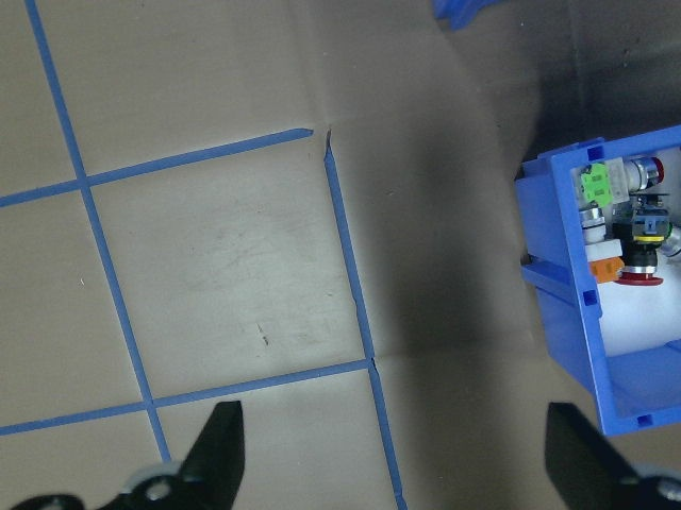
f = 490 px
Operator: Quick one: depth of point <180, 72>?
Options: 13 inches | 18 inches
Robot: 18 inches
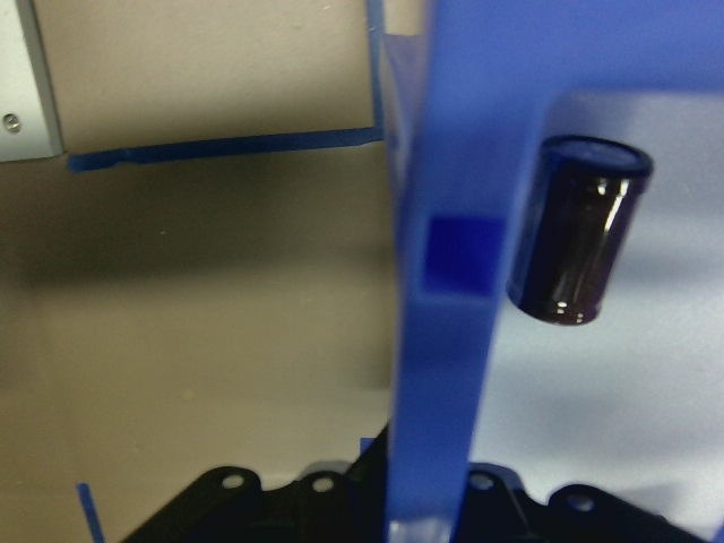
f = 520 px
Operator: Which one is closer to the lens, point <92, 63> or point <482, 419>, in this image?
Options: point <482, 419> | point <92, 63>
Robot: point <92, 63>
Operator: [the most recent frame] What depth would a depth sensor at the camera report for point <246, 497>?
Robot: 4 inches.
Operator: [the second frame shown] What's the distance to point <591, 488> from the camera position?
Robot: 4 inches.
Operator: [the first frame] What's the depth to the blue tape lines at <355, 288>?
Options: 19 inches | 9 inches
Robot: 19 inches
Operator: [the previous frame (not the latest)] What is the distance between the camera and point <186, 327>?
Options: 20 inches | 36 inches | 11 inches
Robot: 20 inches
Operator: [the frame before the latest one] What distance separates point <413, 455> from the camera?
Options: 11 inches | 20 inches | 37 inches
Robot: 20 inches
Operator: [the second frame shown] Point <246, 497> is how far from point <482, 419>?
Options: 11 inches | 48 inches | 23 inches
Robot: 11 inches
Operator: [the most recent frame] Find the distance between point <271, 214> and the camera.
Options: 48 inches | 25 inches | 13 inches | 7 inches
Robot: 13 inches
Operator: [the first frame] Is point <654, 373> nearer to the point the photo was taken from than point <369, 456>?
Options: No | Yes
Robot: Yes
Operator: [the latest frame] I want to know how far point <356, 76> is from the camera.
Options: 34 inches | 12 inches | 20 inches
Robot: 12 inches
